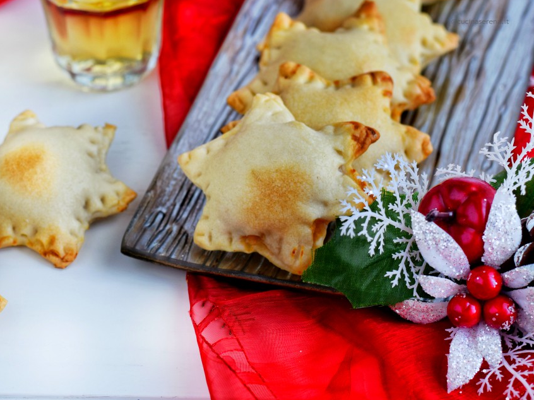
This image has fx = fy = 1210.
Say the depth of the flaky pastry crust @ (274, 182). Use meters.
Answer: 0.452 m.
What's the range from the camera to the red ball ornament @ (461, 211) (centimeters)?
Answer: 42.5 cm.
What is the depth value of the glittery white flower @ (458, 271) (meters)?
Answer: 0.425 m.
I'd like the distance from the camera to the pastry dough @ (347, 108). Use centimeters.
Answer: 48.2 cm.
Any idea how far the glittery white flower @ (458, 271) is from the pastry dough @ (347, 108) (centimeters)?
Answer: 8.8 cm.
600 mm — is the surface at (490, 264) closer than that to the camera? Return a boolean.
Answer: True
